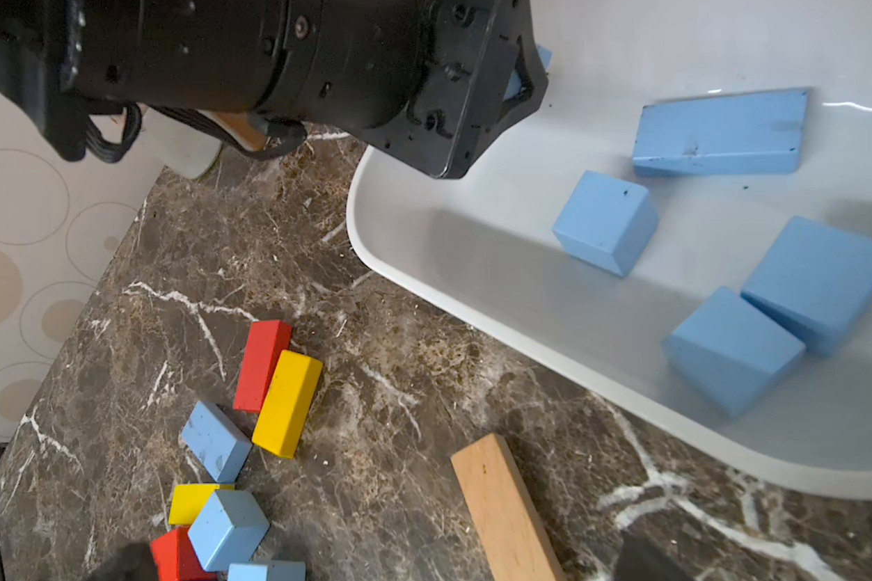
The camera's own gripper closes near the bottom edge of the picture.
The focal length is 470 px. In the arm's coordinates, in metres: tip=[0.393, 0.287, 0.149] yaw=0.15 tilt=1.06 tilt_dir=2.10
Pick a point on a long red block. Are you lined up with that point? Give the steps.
Long red block: at (268, 335)
Where the gripper would land if lowered straight down: (557, 565)
Offset right in the picture ≈ -0.177 m
Offset up in the picture ≈ 0.131 m
Picture right, in the arm's axes = (cos(yaw), sin(yaw)) = (cos(0.15), sin(0.15)) = (0.989, 0.149)
Picture up, in the arm's axes = (-sin(yaw), cos(yaw)) = (-0.149, 0.989)
Move = offset right × picture right + offset up × picture up = -0.177 × (0.989, 0.149) + 0.131 × (-0.149, 0.989) = (-0.195, 0.103) m
Target = tip + move = (0.393, 0.287) + (-0.195, 0.103) = (0.198, 0.390) m
Distance to move = √((-0.195)² + 0.103²) = 0.221 m
Lined up (within 0.02 m)? 0.221 ≥ 0.02, so no
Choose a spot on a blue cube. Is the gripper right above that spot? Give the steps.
Blue cube: at (820, 274)
Where the gripper would land if lowered straight down: (557, 565)
Offset right in the picture ≈ 0.104 m
Offset up in the picture ≈ 0.079 m
Picture right, in the arm's axes = (cos(yaw), sin(yaw)) = (cos(0.15), sin(0.15)) = (0.989, 0.149)
Picture up, in the arm's axes = (-sin(yaw), cos(yaw)) = (-0.149, 0.989)
Move = offset right × picture right + offset up × picture up = 0.104 × (0.989, 0.149) + 0.079 × (-0.149, 0.989) = (0.091, 0.094) m
Target = tip + move = (0.393, 0.287) + (0.091, 0.094) = (0.484, 0.381) m
Distance to move = √(0.091² + 0.094²) = 0.131 m
Lined up (within 0.02 m)? 0.131 ≥ 0.02, so no
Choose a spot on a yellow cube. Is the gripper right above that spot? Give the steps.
Yellow cube: at (296, 376)
Where the gripper would land if lowered straight down: (557, 565)
Offset right in the picture ≈ -0.148 m
Offset up in the picture ≈ 0.098 m
Picture right, in the arm's axes = (cos(yaw), sin(yaw)) = (cos(0.15), sin(0.15)) = (0.989, 0.149)
Picture up, in the arm's axes = (-sin(yaw), cos(yaw)) = (-0.149, 0.989)
Move = offset right × picture right + offset up × picture up = -0.148 × (0.989, 0.149) + 0.098 × (-0.149, 0.989) = (-0.161, 0.075) m
Target = tip + move = (0.393, 0.287) + (-0.161, 0.075) = (0.232, 0.362) m
Distance to move = √((-0.161)² + 0.075²) = 0.178 m
Lined up (within 0.02 m)? 0.178 ≥ 0.02, so no
